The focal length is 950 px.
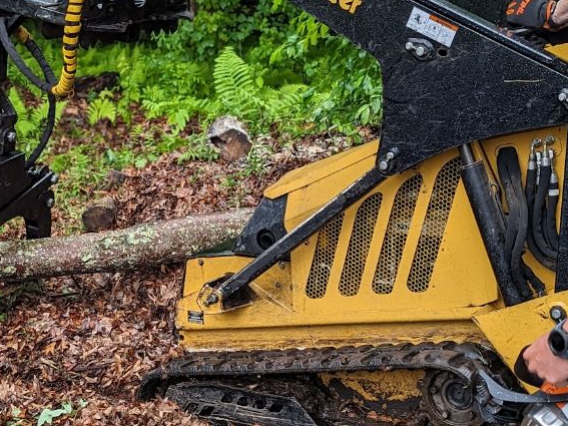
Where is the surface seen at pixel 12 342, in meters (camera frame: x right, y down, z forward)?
(-1.72, 0.82, 5.83)

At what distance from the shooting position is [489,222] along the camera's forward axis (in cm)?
437

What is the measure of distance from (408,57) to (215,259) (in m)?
1.56

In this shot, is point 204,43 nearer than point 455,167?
No

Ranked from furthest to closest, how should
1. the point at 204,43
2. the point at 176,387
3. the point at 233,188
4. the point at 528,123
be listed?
1. the point at 204,43
2. the point at 233,188
3. the point at 176,387
4. the point at 528,123

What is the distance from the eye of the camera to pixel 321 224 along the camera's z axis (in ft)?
15.5

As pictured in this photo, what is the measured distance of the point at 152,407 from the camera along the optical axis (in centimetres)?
515

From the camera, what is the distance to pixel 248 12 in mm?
10526

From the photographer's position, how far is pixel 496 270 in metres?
4.41

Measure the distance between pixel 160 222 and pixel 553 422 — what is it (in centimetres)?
398

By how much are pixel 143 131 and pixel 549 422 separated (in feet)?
21.7

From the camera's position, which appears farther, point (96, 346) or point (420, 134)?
point (96, 346)

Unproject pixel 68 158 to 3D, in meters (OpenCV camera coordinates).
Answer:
(-1.97, -0.50, 8.57)

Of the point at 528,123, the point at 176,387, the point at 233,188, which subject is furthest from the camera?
the point at 233,188

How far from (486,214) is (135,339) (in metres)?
2.51

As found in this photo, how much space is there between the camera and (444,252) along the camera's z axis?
457 centimetres

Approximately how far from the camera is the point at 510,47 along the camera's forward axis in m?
4.14

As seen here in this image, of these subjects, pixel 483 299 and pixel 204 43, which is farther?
pixel 204 43

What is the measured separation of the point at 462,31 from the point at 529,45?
282 mm

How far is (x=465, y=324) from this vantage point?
15.0 ft

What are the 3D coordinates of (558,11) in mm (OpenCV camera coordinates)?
(1290, -948, 4707)

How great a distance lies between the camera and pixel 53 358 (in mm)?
5739

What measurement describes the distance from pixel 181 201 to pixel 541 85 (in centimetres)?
389
